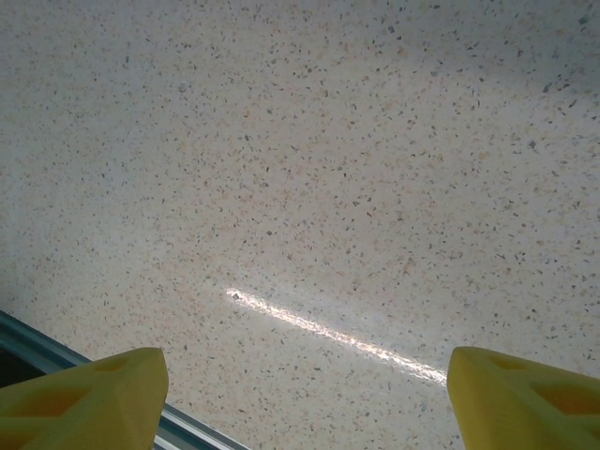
Q1. What is the depth gap between the gripper fingertips and the metal rail at [56, 352], along the approach direction only?
(1) 6.9 centimetres (2) 12.5 centimetres (3) 22.7 centimetres (4) 41.3 centimetres
A1. (3) 22.7 centimetres

Q2. lateral delta fingertips to the metal rail at [56, 352]
(1) 27.0 centimetres to the left (2) 27.0 centimetres to the right
A2. (1) 27.0 centimetres to the left

